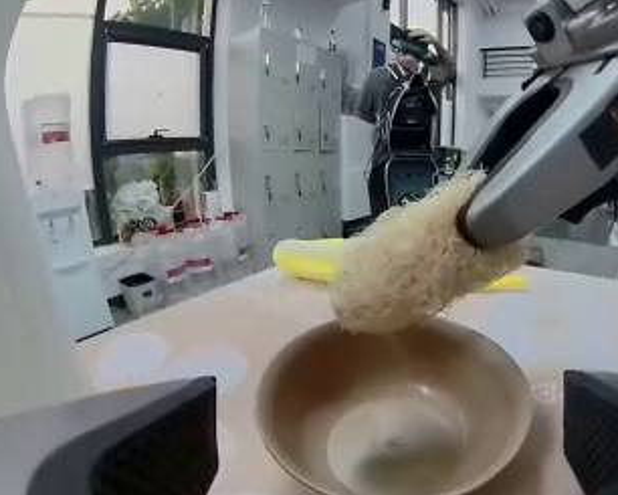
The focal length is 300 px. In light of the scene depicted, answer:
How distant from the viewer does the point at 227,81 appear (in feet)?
7.998

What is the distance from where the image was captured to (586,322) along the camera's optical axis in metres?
0.204

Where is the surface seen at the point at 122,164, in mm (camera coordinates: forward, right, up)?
(2299, -1486, 614)

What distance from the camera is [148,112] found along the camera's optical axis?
2.338 metres

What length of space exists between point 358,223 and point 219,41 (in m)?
2.256

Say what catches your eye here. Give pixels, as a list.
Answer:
- bowl (394, 415)

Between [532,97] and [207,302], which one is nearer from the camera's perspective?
[532,97]

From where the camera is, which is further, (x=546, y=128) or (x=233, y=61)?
(x=233, y=61)

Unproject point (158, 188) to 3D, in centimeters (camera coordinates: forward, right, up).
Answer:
(256.1, -128.2, 47.2)

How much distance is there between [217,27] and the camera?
2420 mm

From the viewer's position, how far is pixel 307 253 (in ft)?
1.157

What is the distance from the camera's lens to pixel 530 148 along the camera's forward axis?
101 millimetres

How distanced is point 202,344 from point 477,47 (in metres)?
8.526

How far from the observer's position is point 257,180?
2355mm

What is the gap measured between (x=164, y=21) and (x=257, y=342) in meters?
2.994

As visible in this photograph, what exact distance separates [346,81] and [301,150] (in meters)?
1.013

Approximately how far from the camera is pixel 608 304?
22.1 cm

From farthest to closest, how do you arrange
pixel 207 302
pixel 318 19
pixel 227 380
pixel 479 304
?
pixel 318 19 > pixel 207 302 > pixel 479 304 > pixel 227 380
